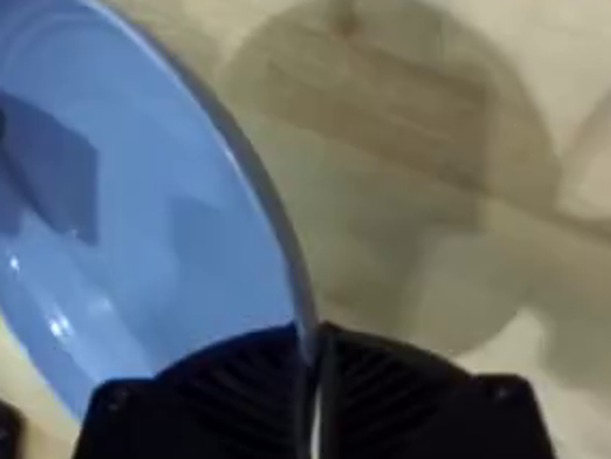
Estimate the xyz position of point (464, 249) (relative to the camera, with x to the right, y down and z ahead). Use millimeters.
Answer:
(74, 10, 366)

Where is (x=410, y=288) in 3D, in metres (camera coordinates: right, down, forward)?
(0.051, 0.029, 0.381)

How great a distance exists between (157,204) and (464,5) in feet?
0.599

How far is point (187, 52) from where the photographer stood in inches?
16.10

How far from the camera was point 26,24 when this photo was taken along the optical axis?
0.741 ft

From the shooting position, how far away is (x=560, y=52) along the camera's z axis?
1.088 feet

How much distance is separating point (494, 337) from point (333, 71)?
0.482 ft

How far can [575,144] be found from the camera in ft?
1.103

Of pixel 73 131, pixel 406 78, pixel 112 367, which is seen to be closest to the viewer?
pixel 73 131

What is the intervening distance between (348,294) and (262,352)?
22.3cm

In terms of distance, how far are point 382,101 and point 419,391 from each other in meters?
0.232

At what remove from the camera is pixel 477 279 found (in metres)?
0.366

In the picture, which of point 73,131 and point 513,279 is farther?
point 513,279

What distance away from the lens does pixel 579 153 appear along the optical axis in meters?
0.336

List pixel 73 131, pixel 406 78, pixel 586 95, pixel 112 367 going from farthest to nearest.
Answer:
1. pixel 406 78
2. pixel 586 95
3. pixel 112 367
4. pixel 73 131

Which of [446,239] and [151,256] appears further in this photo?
[446,239]

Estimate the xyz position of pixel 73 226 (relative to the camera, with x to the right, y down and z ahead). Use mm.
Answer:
(-76, -1, 258)

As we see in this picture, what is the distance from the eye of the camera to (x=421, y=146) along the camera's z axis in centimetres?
36.5

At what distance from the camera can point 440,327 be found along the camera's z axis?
0.378m

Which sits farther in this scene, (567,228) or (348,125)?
(348,125)

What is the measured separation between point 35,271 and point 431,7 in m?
0.203

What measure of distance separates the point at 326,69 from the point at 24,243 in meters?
0.172

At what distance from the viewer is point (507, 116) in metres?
0.346
